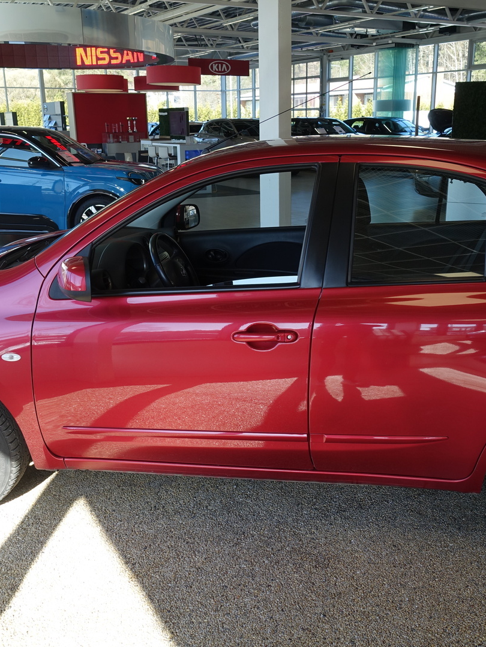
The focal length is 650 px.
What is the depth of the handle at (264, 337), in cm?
231.7
